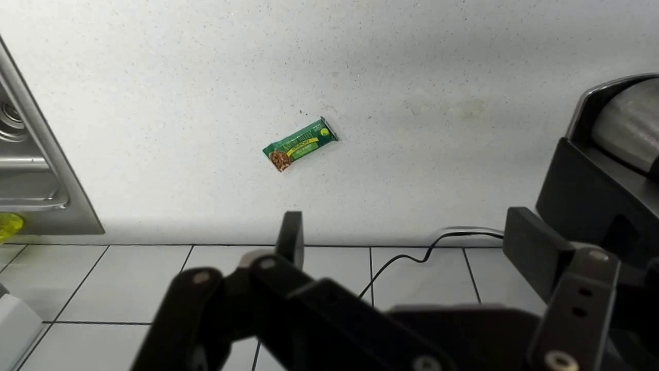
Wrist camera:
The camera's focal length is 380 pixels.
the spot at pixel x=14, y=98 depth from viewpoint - 26.7 inches.
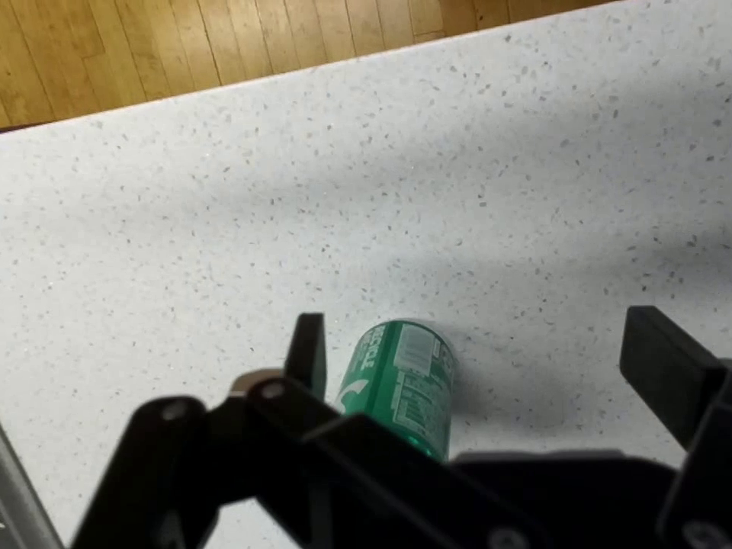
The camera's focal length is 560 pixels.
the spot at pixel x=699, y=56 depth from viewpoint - 9.2 inches.
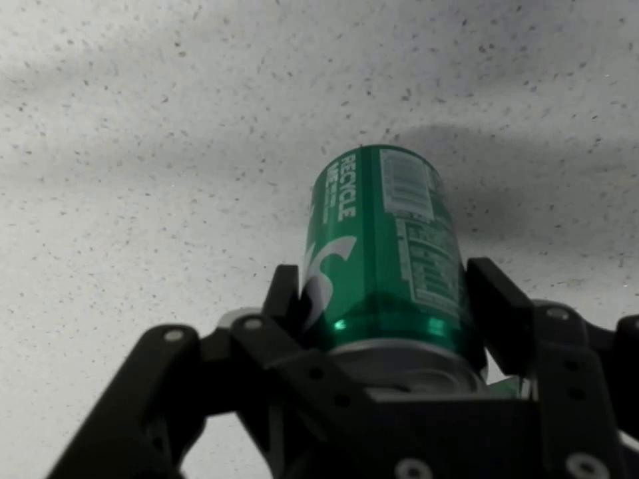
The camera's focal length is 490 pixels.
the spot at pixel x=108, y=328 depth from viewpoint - 12.5 inches.
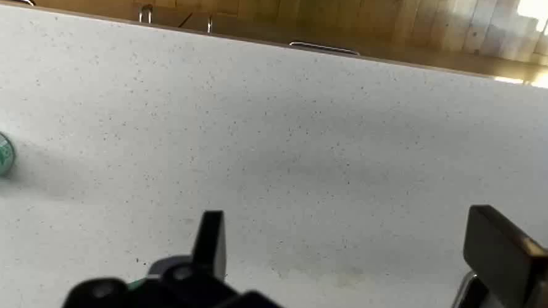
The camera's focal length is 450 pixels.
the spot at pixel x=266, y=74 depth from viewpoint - 20.4 inches.
